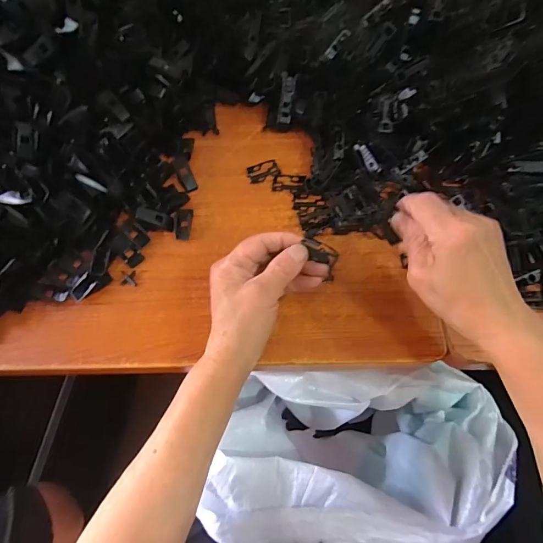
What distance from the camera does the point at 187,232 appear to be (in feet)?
1.378

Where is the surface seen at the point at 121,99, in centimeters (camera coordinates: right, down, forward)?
(-17.3, -19.8, 43.2)

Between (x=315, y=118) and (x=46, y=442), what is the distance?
62.6 centimetres

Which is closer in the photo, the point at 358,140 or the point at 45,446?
the point at 358,140

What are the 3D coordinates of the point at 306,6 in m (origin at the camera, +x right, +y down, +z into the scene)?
(0.047, -0.350, 0.496)

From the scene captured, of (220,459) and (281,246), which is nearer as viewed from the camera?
(281,246)

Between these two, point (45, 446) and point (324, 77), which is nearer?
point (324, 77)

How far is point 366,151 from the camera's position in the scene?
43.1 centimetres

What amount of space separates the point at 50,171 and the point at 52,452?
1.437 feet

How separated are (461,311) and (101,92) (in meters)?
0.430

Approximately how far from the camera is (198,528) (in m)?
0.373

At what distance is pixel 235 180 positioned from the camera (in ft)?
1.495

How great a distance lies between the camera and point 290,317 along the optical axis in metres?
0.377

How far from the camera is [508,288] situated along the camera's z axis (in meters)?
0.280

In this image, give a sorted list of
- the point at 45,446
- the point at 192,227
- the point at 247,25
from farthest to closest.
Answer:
1. the point at 45,446
2. the point at 247,25
3. the point at 192,227

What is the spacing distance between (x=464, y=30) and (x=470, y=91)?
74mm

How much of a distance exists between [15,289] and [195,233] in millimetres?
187

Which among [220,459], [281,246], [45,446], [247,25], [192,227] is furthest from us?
[45,446]

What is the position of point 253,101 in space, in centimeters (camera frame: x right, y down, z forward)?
(-2.4, -22.3, 49.4)

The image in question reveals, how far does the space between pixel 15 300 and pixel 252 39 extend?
41.2 centimetres

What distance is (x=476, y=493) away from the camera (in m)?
0.379

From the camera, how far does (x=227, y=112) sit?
50.1 centimetres

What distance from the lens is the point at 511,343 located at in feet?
0.888
